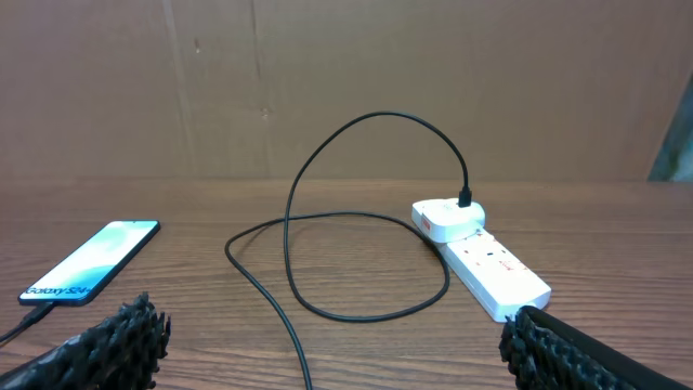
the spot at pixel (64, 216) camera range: 531 millimeters.
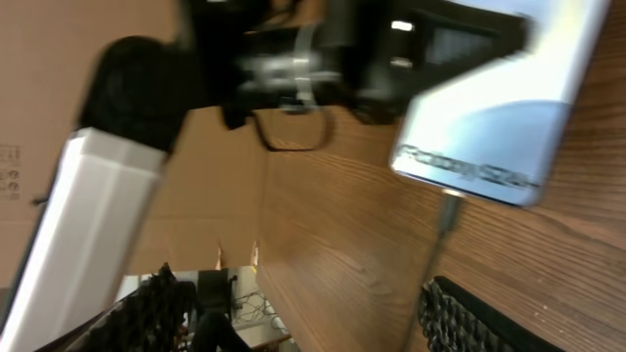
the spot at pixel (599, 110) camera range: 252 millimeters.
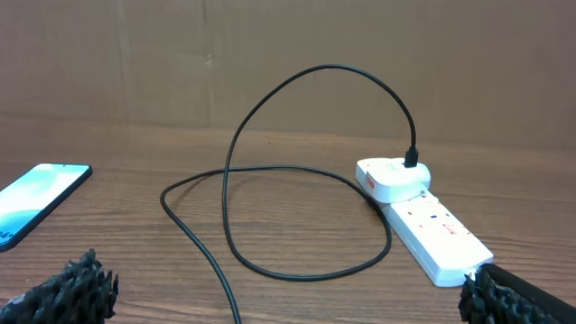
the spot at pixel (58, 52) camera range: 606 millimeters.
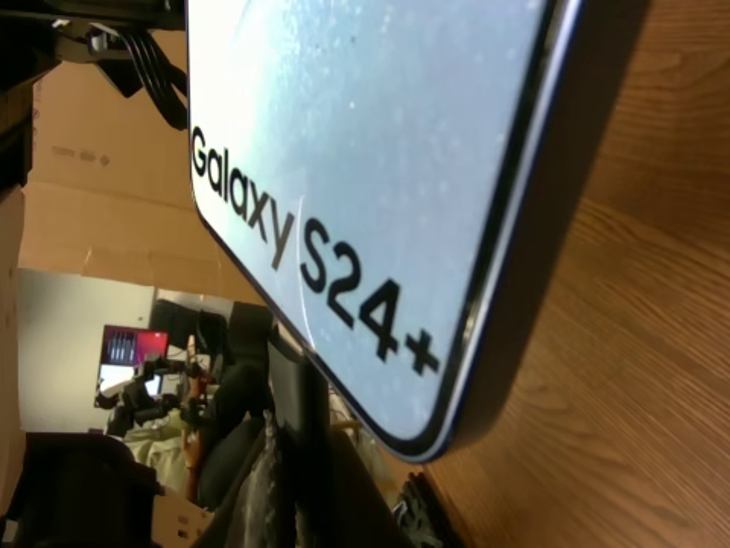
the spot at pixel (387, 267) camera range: 53 millimeters.
